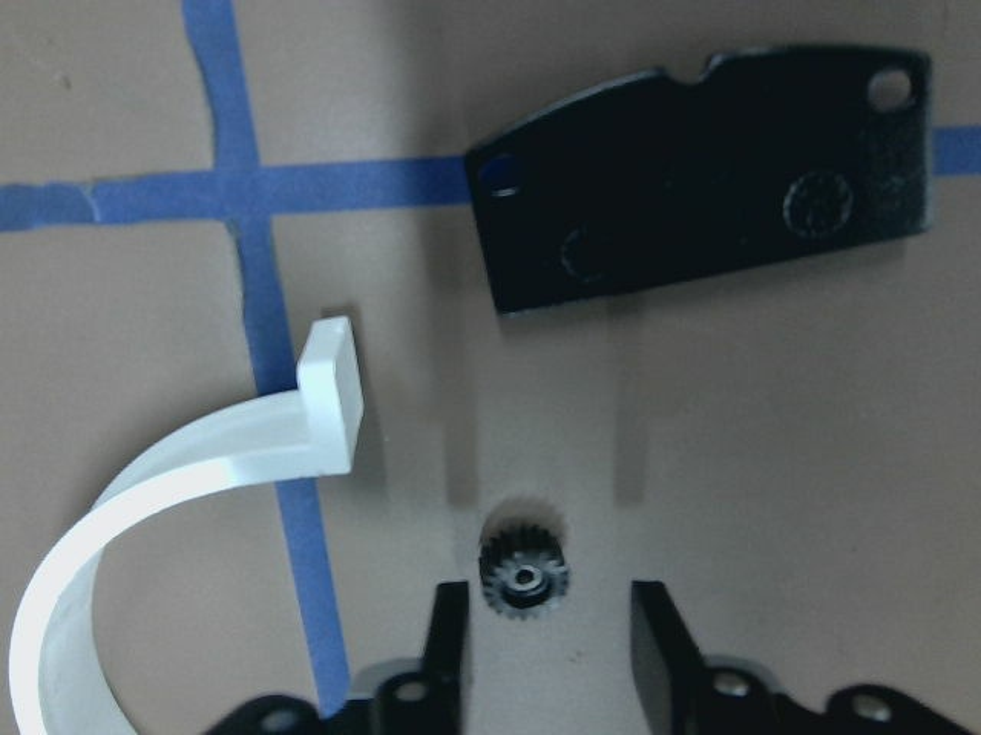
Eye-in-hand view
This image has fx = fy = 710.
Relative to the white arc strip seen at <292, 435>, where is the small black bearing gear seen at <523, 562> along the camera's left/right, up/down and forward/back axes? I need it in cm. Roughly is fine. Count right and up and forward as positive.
(5, -3, 3)
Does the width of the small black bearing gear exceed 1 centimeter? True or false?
True
